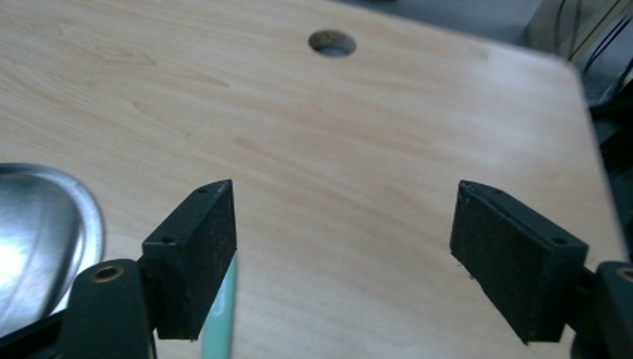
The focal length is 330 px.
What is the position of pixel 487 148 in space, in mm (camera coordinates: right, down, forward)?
(141, -25, 265)

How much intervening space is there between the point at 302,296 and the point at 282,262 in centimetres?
2.3

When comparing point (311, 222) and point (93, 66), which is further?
point (93, 66)

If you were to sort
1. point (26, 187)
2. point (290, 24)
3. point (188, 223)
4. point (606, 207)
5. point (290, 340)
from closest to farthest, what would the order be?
point (188, 223) → point (290, 340) → point (26, 187) → point (606, 207) → point (290, 24)

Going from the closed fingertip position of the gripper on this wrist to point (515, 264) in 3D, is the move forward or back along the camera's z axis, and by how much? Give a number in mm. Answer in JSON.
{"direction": "back", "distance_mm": 39}

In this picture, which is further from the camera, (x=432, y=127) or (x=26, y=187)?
(x=432, y=127)

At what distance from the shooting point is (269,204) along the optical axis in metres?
0.216

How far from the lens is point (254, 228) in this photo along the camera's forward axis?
205 millimetres

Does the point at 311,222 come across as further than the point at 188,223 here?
Yes

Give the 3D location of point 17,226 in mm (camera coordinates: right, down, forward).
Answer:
(-174, 28, 188)

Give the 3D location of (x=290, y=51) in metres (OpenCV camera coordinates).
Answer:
(-0.025, -0.126, 0.320)

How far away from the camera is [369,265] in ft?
0.649

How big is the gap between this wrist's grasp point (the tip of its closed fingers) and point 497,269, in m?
0.051

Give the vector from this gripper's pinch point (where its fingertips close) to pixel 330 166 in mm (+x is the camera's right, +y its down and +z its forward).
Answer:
(2, -16, 127)

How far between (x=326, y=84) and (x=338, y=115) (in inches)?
1.64

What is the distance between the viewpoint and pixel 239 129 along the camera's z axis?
9.95 inches

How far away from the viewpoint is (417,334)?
0.177 metres

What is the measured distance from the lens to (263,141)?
248 mm

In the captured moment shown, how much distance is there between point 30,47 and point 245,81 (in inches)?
7.68

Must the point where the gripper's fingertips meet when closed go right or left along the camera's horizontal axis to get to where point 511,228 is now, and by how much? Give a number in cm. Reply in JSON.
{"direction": "right", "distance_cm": 3.7}

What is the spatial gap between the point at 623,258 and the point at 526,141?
0.107 meters

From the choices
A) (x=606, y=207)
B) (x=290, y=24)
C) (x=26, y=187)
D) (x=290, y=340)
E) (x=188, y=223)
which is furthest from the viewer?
(x=290, y=24)

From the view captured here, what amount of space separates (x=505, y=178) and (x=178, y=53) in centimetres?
30.4

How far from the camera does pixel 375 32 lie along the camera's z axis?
35.6 centimetres

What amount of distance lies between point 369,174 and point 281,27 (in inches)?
8.03

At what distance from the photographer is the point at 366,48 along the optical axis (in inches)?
13.23

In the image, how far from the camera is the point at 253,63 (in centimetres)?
30.3
